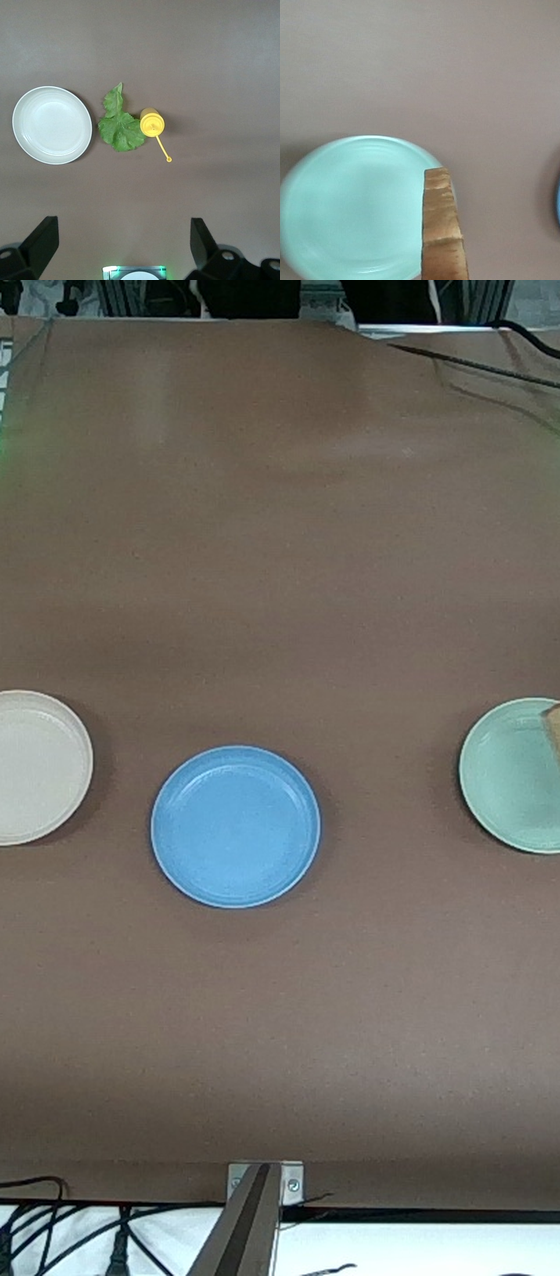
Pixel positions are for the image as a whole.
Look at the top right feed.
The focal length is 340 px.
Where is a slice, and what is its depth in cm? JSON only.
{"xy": [446, 258], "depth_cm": 13.2}
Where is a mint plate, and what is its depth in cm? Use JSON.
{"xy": [346, 213], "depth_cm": 41.1}
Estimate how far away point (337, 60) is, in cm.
36.6
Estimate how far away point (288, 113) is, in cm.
36.2
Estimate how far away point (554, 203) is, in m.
0.545
